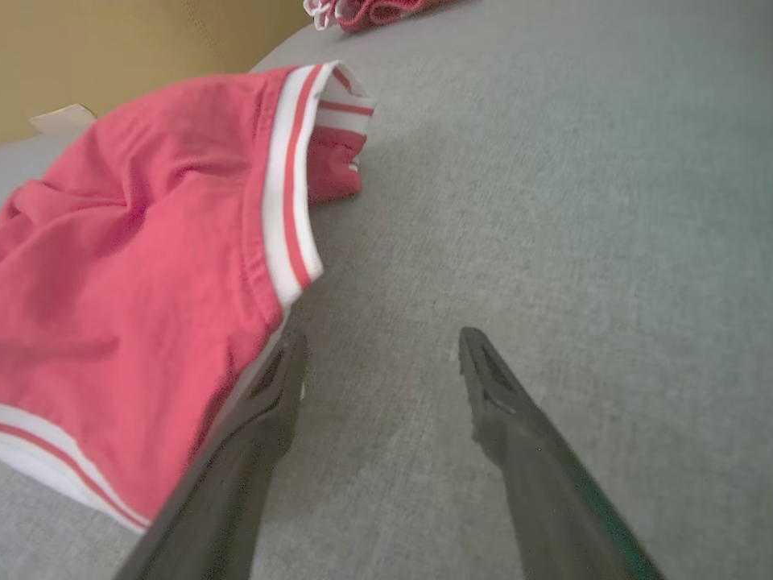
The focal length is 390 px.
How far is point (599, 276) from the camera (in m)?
0.149
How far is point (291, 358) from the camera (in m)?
0.095
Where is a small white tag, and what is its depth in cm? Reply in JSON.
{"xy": [60, 119], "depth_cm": 75.3}
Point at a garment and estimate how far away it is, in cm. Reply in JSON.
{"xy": [107, 319], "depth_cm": 11.6}
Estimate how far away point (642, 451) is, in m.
0.113
